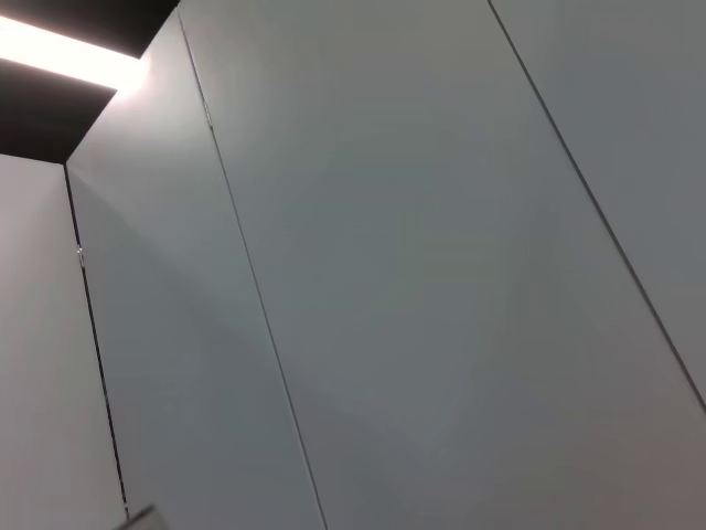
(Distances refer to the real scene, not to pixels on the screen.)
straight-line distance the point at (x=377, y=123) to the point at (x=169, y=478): 55.4 cm.
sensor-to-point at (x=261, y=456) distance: 78.0 cm.
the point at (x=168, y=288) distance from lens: 95.1 cm.
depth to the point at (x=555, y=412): 53.9 cm.
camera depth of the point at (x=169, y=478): 90.5 cm.
